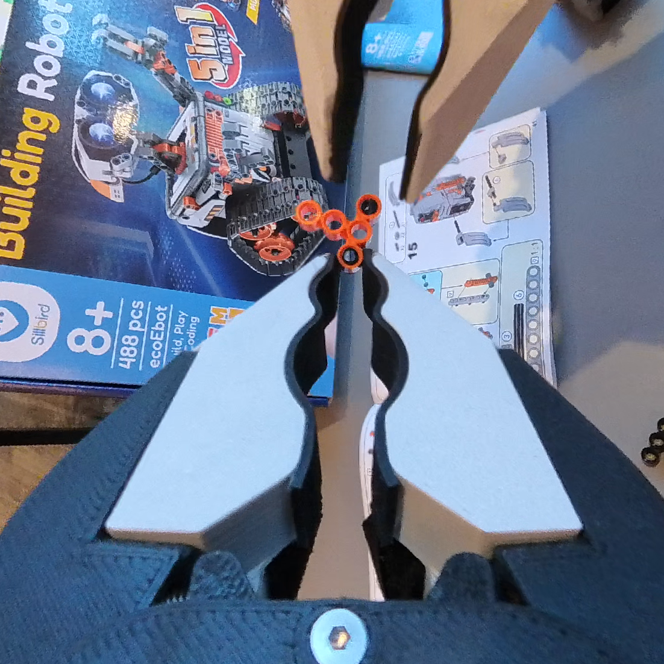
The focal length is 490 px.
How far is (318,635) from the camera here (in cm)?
5.4

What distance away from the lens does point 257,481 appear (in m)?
0.073

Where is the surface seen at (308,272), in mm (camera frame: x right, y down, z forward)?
(-5, -16, 122)

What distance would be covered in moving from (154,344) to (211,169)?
120 millimetres

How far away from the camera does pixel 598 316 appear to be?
0.840 feet

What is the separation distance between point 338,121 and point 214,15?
0.910 feet

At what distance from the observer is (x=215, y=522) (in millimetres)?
68

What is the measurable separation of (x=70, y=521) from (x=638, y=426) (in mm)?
254

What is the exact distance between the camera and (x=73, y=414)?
92.11 inches

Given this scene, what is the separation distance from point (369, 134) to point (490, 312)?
0.629 feet

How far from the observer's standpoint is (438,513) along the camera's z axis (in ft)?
0.223

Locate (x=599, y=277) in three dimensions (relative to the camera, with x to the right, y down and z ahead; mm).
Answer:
(148, -31, 258)

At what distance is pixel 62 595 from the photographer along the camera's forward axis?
0.062 metres

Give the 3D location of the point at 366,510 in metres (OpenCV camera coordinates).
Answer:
(0.024, 0.115, 0.327)

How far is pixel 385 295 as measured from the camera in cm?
11.2

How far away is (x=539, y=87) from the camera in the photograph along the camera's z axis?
0.966 feet
